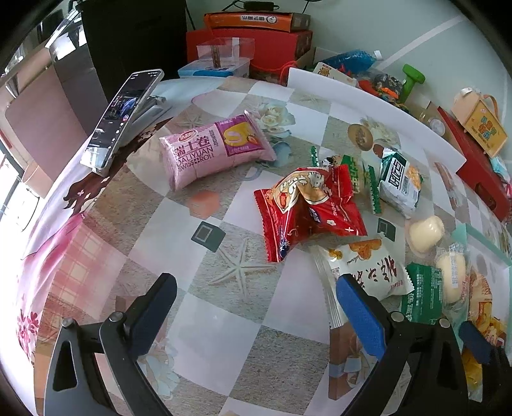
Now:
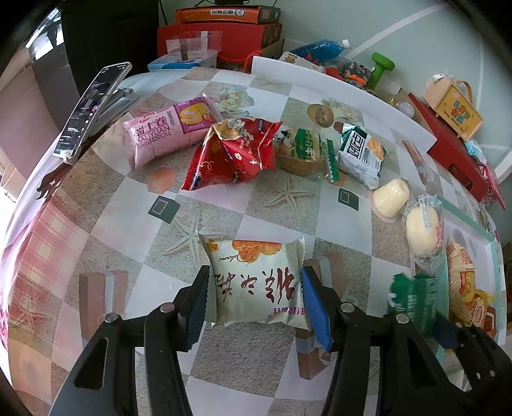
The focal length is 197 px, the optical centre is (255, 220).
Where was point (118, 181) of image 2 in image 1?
[157, 202]
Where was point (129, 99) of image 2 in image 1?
[162, 108]
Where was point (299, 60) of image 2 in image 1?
[333, 72]
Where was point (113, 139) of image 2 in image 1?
[149, 156]
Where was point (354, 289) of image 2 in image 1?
hidden
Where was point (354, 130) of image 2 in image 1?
[394, 157]
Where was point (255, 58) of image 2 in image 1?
[291, 69]
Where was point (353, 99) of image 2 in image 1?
[389, 117]
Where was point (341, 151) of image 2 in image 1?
[383, 181]
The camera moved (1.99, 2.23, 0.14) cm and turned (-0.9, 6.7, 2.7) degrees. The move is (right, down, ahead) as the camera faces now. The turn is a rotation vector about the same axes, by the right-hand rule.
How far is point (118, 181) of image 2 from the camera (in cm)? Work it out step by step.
Match in image 1: (157, 202)
Lens distortion: too large to triangulate
Depth ≈ 15.4 cm
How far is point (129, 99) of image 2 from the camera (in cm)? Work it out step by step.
Match in image 1: (162, 108)
Lens distortion: too large to triangulate
Depth ≈ 22.2 cm
